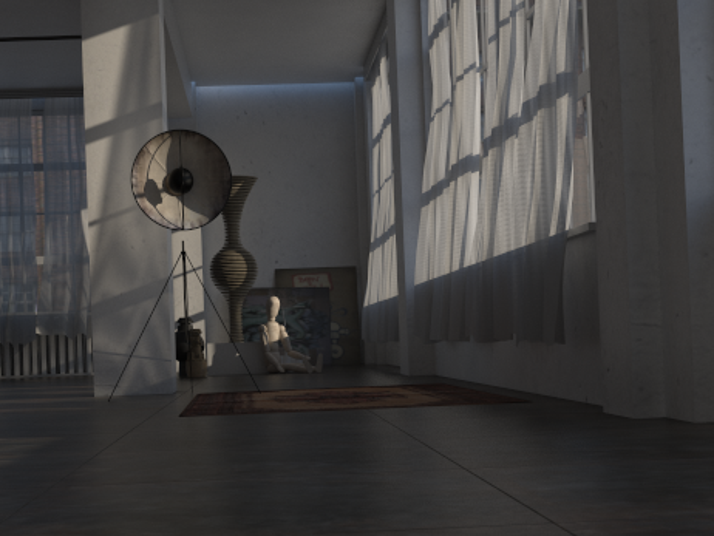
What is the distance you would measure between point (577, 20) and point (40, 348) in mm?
13448

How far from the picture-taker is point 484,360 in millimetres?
9725

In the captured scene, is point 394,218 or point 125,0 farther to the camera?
point 394,218

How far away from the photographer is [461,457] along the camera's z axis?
3985mm

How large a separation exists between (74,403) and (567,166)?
13.2ft

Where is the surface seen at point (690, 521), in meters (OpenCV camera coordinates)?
(0.61, 0.47, 2.52)

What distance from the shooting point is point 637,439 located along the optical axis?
14.5 feet

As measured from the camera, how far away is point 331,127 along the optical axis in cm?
1946

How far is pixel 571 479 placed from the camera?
130 inches

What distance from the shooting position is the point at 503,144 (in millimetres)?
8056

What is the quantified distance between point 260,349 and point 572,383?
355 inches

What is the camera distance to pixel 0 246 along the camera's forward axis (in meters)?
18.8

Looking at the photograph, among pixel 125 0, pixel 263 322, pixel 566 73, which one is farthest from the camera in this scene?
pixel 263 322

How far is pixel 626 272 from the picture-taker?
216 inches

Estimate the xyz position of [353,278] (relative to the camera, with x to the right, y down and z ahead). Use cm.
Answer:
(-6, 16, 1933)

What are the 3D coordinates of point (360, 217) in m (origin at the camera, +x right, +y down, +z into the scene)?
(0.05, -0.70, 19.05)

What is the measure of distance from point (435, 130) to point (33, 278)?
882 cm

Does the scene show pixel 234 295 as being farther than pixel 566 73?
Yes

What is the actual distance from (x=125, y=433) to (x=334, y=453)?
5.48 feet

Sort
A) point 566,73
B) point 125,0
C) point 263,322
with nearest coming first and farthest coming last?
point 566,73 < point 125,0 < point 263,322

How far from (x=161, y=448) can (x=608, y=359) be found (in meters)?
2.05

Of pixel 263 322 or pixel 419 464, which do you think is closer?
pixel 419 464

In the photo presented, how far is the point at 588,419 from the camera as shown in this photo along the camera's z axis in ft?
18.0
